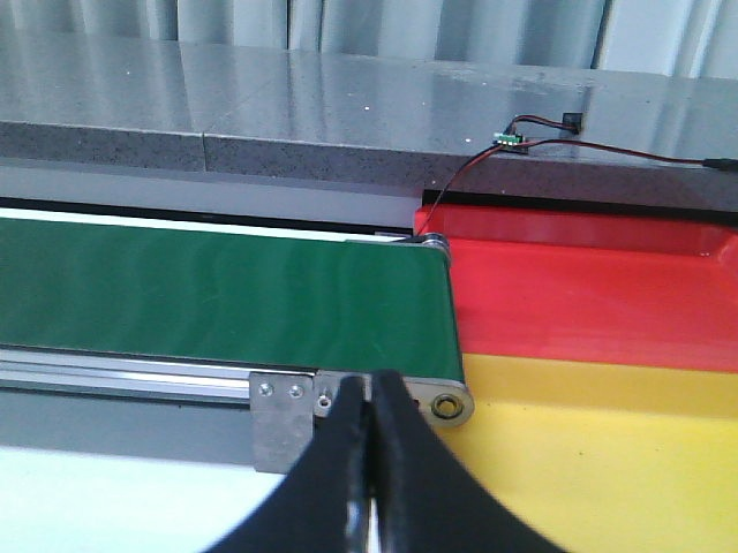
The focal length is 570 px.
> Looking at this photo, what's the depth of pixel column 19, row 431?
The depth is 33.5 cm.
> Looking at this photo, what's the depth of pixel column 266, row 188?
The depth is 58.6 cm.
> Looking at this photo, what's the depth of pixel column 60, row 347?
The depth is 29.4 cm.
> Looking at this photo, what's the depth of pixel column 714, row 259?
The depth is 57.4 cm.
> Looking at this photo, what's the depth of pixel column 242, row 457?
The depth is 32.5 cm.
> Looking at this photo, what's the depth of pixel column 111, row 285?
The depth is 35.1 cm.
